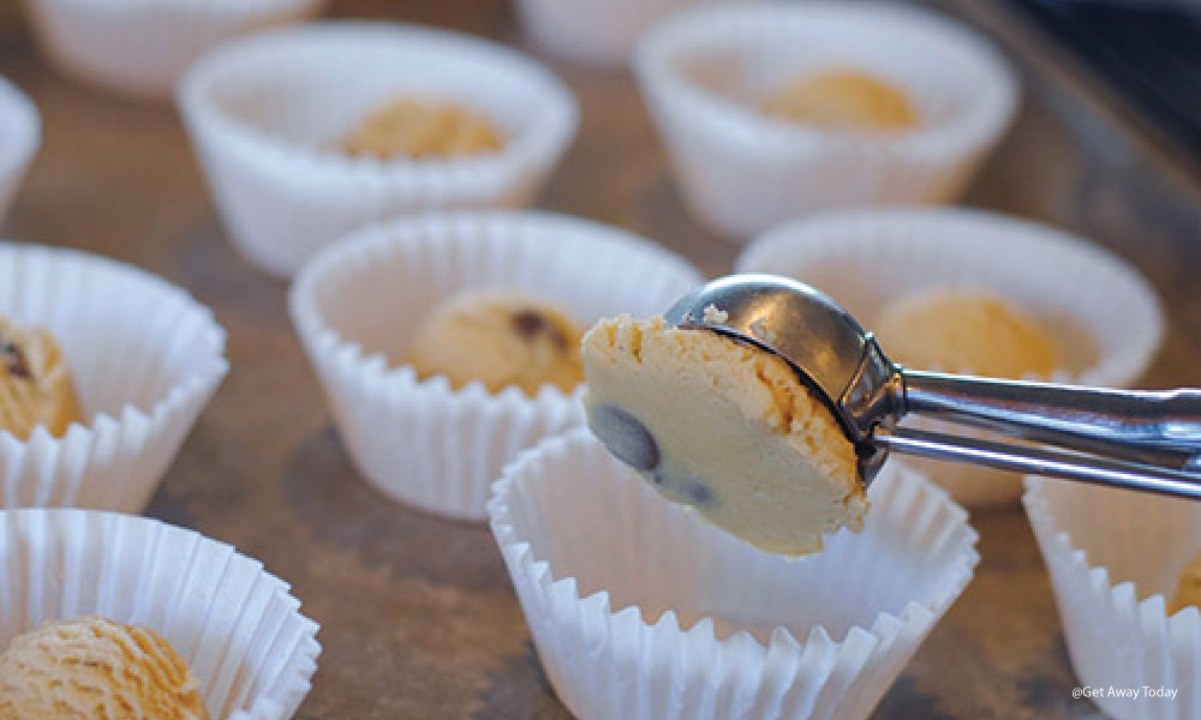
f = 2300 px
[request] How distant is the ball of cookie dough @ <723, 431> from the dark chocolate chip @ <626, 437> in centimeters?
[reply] 1.5cm.
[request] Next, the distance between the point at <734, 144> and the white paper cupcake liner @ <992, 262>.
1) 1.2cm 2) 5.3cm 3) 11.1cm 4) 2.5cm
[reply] 2
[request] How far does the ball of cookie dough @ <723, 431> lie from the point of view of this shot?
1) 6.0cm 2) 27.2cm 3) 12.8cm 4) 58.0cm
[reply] 2
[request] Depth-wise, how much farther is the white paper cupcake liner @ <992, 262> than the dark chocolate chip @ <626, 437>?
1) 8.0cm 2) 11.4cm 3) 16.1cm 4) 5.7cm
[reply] 2
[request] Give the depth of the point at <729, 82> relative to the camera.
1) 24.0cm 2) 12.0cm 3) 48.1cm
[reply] 3
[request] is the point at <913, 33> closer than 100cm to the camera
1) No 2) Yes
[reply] 2
